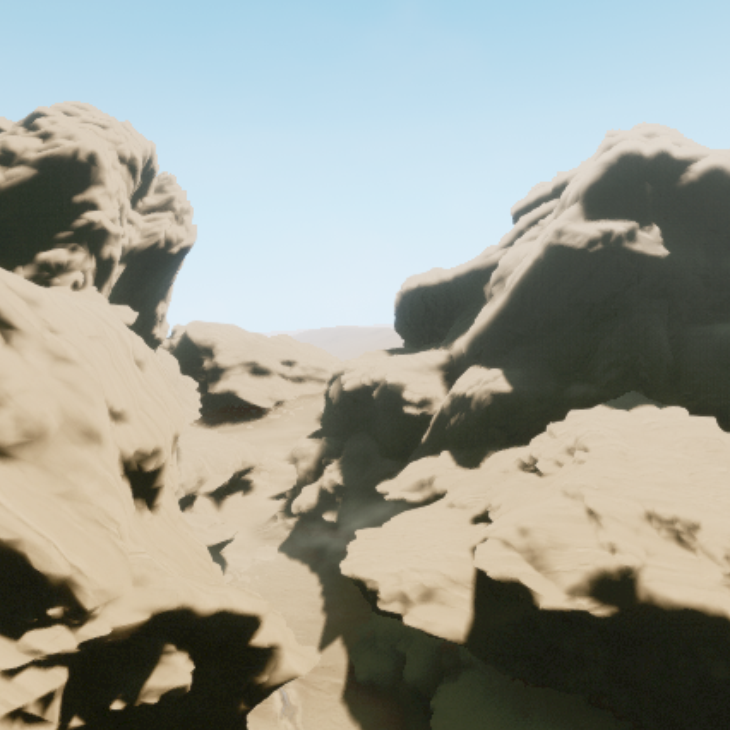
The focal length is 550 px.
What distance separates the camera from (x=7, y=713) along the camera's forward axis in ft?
63.7

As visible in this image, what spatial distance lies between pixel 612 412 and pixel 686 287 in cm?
2296

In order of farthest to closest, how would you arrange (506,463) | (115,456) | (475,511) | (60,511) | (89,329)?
(506,463), (475,511), (89,329), (115,456), (60,511)

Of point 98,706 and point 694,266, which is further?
point 694,266

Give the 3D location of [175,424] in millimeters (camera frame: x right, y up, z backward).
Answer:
(-11433, -3602, -35238)

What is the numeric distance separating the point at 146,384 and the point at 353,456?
38181mm

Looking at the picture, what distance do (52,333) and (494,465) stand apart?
3516 cm

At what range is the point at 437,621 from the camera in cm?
3238

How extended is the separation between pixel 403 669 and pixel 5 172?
50612 mm

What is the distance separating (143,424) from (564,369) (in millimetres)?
44274

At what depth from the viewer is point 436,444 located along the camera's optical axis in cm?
6179

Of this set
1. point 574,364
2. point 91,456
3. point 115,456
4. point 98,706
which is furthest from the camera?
point 574,364

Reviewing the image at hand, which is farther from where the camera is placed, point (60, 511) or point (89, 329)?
point (89, 329)

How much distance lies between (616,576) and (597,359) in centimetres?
3176

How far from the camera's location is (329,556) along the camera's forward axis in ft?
203

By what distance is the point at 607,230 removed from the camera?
60.3 meters

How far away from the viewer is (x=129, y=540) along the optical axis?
25.7 meters

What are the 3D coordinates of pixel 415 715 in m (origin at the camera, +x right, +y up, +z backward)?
(4.17, -27.25, -43.29)

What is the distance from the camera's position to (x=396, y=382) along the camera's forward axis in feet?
217

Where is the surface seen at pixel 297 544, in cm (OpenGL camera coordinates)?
(-737, -2045, -6450)

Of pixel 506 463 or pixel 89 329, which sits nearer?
pixel 89 329

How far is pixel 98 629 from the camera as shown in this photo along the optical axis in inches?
855

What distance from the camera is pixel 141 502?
31179 millimetres
